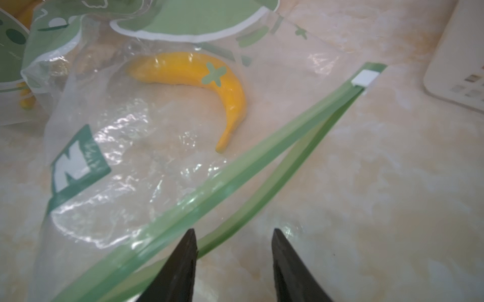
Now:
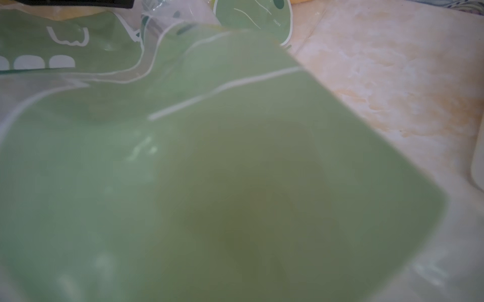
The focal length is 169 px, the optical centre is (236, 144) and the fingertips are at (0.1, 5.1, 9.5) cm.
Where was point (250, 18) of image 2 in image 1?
out of view
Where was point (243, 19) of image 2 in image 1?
out of view
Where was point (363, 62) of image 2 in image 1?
[341, 19]
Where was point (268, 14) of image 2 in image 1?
out of view
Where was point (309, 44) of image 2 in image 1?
[295, 11]
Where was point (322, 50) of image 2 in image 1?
[305, 14]
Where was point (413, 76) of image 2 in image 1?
[384, 23]
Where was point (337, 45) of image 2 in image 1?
[319, 8]
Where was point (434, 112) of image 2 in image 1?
[400, 47]
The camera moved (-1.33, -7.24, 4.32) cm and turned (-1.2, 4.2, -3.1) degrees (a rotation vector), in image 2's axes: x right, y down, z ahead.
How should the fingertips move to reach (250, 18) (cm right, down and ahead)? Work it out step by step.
In image 1: out of view, so can't triangulate
Depth ≈ 21.9 cm
Right of the camera ≈ 1.9 cm
Down from the camera ≈ -15.2 cm
From the fingertips = (right, down, depth) - fingertips = (1.9, -15.2, 21.9) - (0.1, 5.1, 9.5) = (1.8, -20.3, 12.4) cm
Between the fingers? no
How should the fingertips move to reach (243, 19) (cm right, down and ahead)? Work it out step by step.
In image 1: out of view, so can't triangulate
Depth ≈ 22.0 cm
Right of the camera ≈ 0.9 cm
Down from the camera ≈ -15.2 cm
From the fingertips = (right, down, depth) - fingertips = (0.9, -15.2, 22.0) - (0.1, 5.1, 9.5) = (0.8, -20.3, 12.5) cm
Between the fingers? no
